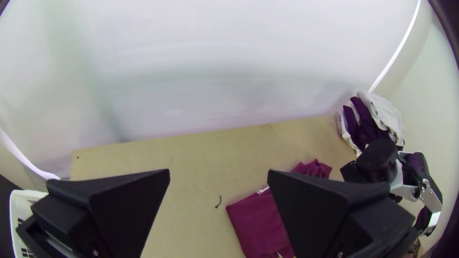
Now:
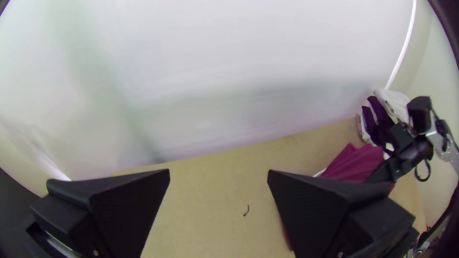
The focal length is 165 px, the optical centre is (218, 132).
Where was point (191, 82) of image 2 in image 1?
[169, 53]
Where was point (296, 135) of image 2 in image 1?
[274, 125]
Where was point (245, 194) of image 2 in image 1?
[217, 184]
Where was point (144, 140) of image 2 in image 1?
[109, 116]
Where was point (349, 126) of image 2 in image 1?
[329, 123]
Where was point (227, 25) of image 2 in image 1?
out of view
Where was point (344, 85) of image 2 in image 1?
[328, 82]
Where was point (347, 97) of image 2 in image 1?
[329, 95]
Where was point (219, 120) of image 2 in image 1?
[193, 100]
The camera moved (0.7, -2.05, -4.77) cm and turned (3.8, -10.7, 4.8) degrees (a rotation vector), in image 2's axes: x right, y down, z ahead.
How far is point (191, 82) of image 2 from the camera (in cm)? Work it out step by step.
In image 1: (169, 53)
Lens distortion: too large to triangulate
Depth ≈ 39.8 cm
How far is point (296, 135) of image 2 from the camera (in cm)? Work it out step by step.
In image 1: (274, 125)
Lens distortion: too large to triangulate
Depth ≈ 50.9 cm
